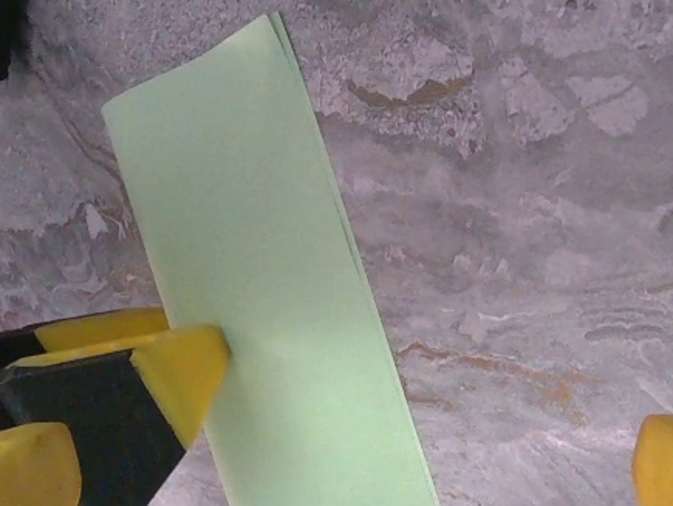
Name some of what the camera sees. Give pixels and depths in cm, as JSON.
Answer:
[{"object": "narrow two-layer strip", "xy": [279, 313], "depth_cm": 21.9}]

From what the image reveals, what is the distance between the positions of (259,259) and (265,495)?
0.109 m

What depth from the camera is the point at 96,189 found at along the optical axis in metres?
0.294

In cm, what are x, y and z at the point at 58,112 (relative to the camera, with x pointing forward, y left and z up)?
(30.1, 14.0, 7.1)

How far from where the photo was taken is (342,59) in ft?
0.547

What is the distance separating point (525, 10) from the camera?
127 mm

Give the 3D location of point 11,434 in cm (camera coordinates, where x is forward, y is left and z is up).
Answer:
(8.8, 4.6, -2.6)

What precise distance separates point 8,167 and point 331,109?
0.280 meters

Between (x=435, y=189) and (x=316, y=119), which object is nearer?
(x=435, y=189)

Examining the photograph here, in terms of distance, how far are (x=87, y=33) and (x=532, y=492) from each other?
0.812 feet

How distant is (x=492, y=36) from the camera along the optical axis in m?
0.135

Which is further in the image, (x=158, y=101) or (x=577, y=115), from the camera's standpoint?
(x=158, y=101)

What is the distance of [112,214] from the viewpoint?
0.953ft

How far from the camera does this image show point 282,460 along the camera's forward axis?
0.799 ft

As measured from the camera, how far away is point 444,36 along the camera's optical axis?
0.143m

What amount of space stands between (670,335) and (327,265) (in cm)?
10.1

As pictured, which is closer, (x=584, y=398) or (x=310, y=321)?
(x=584, y=398)

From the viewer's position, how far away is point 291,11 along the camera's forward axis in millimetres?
175
